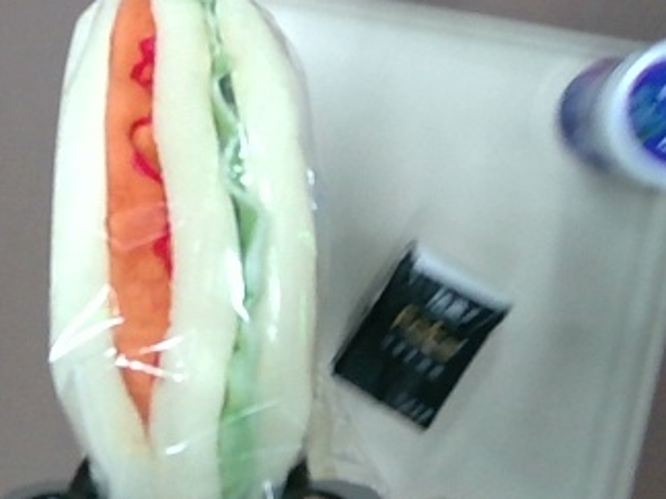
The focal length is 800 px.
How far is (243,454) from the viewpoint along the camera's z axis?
5.38 inches

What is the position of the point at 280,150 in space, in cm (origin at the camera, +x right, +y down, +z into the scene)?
(-1.0, -1.9, 15.0)

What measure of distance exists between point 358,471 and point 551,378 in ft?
0.348

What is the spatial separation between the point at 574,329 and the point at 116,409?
31.1 centimetres

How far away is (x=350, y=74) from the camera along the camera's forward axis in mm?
383

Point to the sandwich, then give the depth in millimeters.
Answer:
[190,253], 140 millimeters

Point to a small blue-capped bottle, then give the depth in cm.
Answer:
(664, 111), 30.6 cm

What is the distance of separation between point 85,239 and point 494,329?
0.265m

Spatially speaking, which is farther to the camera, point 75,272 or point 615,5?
point 615,5

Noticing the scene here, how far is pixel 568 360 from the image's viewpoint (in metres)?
0.407

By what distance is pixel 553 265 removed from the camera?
39.9 centimetres

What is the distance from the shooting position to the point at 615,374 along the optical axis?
40.8 centimetres

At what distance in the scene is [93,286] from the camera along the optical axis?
0.455 ft

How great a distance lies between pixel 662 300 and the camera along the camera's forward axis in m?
0.402

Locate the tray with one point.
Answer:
[516, 233]

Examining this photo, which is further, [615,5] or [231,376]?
[615,5]

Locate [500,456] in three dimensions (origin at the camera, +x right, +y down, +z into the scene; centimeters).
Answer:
(8.2, 10.2, 41.4)

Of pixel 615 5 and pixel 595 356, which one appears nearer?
pixel 615 5

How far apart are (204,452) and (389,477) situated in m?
0.297

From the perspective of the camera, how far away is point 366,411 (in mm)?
410
